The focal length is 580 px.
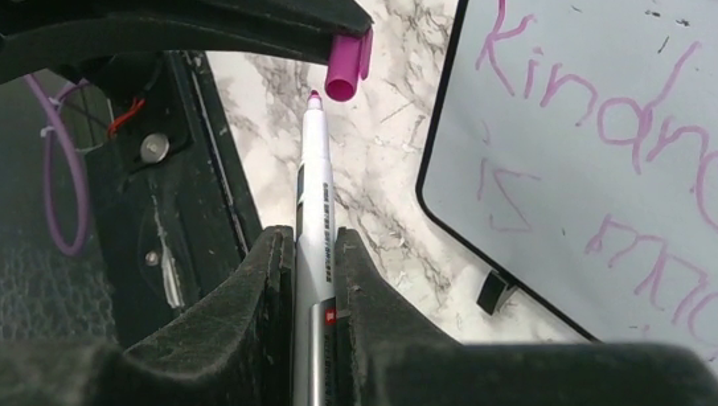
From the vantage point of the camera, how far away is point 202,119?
0.514 metres

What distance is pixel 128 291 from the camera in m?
0.484

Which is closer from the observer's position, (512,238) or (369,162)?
(512,238)

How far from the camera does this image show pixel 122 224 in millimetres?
506

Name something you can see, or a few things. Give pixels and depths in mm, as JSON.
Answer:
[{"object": "white marker", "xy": [314, 175], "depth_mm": 158}, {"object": "cap", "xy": [347, 64], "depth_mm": 196}]

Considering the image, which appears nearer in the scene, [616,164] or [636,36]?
[636,36]

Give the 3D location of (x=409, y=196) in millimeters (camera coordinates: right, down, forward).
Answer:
(37, -5, 432)

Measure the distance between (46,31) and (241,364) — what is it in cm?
12.2

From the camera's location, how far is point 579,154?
291 millimetres

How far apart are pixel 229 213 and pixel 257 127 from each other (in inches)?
3.08

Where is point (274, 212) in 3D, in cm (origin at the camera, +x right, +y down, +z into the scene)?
(-6.9, 0.7, 46.5)

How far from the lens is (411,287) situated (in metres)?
0.413

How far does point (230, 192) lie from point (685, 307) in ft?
1.109

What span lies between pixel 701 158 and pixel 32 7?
0.256 metres

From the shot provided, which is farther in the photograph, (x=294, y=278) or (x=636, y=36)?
(x=636, y=36)

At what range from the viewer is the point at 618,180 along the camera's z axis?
0.283 meters

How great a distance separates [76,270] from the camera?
50.8 cm

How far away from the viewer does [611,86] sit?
261 mm
